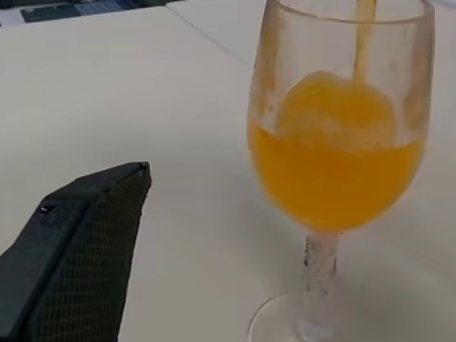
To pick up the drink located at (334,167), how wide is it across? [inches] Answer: 2.2 inches
